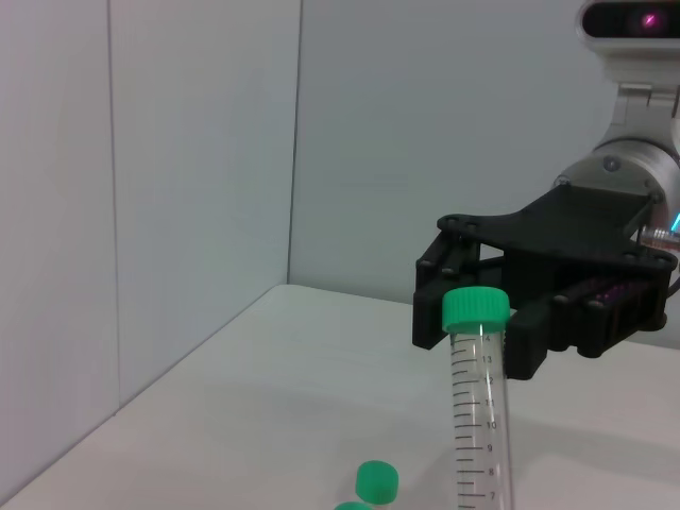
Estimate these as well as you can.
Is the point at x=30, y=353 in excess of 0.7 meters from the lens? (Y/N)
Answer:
N
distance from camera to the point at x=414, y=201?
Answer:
about 0.827 meters
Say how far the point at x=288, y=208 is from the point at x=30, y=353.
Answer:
about 0.464 meters
